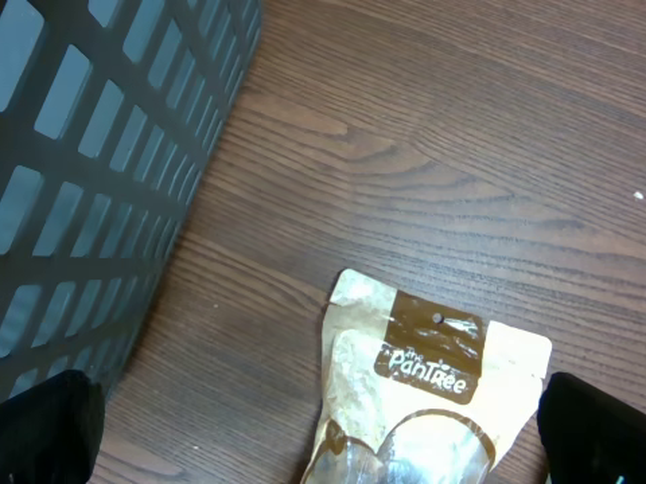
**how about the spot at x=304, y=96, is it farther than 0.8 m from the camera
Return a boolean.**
False

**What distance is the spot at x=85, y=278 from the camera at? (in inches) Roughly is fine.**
In this image, the depth of the spot at x=85, y=278 is roughly 7 in.

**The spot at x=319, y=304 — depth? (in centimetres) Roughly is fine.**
The distance between the lens and the spot at x=319, y=304 is 32 cm.

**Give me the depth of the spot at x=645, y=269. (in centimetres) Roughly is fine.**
The spot at x=645, y=269 has a depth from the camera of 33 cm.

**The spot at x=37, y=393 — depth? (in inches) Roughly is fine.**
The spot at x=37, y=393 sits 3 in from the camera.

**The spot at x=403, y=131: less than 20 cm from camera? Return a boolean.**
False

